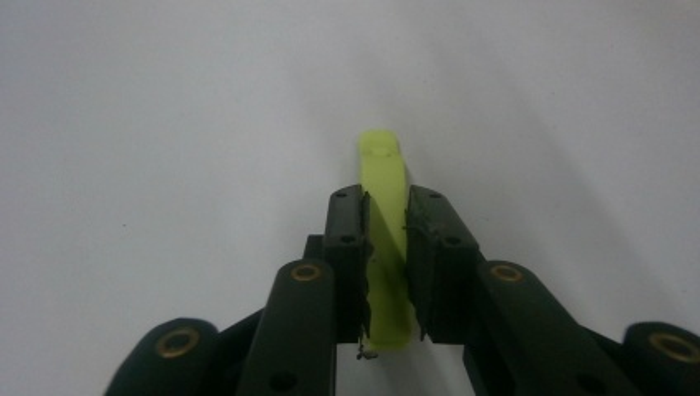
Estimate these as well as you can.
Query: From the viewpoint of this shot, is the small lime-green strip at pixel (382,162) under 20 centimetres away? True or false?
Result: true
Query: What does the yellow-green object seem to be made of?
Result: It seems to be made of plastic.
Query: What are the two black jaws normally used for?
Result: Gripping and holding objects
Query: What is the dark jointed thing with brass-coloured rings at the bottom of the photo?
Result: It is a robotic gripper.
